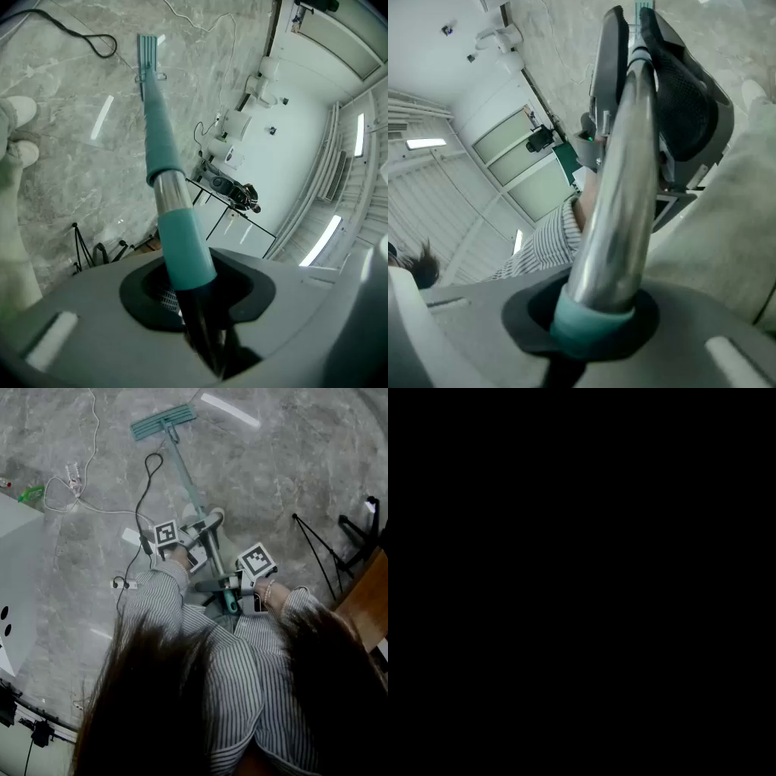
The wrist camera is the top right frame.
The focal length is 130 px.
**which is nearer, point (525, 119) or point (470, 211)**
Point (470, 211)

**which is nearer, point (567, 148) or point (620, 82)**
Point (620, 82)

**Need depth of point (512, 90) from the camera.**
2.96 m

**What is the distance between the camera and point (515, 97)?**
3.08 m

